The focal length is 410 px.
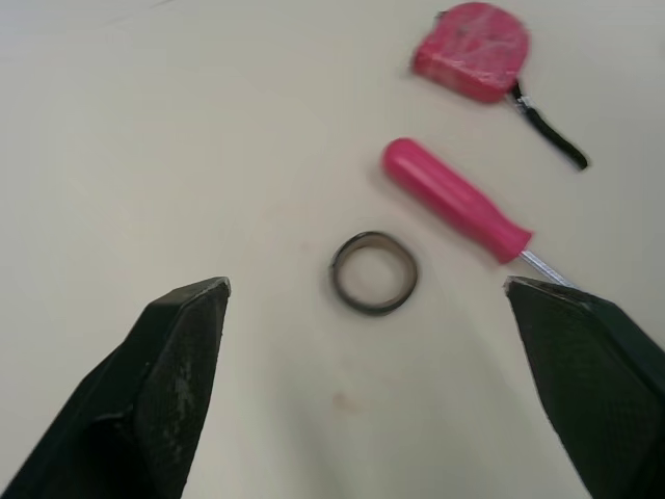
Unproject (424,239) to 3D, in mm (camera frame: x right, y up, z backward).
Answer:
(47, 5, -217)

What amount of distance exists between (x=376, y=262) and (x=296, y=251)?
4.2cm

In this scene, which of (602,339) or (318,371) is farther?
(318,371)

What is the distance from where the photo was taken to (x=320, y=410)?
188 millimetres

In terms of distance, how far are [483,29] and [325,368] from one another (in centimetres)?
21.4

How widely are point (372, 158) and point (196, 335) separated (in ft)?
0.576

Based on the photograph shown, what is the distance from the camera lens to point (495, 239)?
0.200m

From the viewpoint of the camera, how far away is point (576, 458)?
7.3cm

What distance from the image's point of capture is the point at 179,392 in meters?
0.068

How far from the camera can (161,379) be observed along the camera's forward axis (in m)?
0.062

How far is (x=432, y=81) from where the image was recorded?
0.247 meters

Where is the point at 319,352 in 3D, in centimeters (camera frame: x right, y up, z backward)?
(-0.8, -5.1, -19.8)

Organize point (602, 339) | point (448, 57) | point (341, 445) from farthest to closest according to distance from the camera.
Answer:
point (448, 57) > point (341, 445) > point (602, 339)

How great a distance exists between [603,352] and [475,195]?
0.482 ft

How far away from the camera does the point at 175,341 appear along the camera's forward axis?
0.221 ft

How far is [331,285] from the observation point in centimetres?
20.9

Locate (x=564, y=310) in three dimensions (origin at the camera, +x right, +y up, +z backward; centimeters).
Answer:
(4.4, -1.2, -7.7)

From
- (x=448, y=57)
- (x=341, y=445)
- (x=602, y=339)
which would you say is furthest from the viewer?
(x=448, y=57)

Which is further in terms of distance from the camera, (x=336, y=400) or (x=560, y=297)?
(x=336, y=400)

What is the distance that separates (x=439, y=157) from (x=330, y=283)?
9.6cm

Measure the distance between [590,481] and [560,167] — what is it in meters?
0.205

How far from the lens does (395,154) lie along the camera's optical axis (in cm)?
20.9

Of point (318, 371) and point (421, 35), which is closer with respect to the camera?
point (318, 371)
